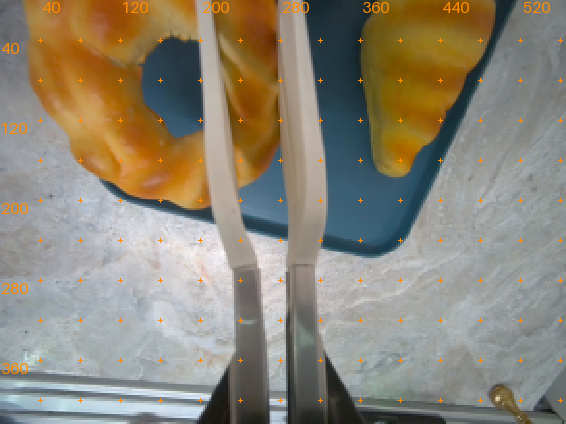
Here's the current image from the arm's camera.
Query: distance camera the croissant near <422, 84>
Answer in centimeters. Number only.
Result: 15.7
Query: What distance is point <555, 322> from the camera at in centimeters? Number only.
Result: 30.7
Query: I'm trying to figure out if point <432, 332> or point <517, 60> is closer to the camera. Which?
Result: point <517, 60>
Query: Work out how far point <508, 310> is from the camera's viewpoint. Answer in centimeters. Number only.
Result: 29.0
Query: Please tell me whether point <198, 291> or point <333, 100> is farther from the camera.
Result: point <198, 291>
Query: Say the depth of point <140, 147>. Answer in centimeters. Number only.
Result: 10.7
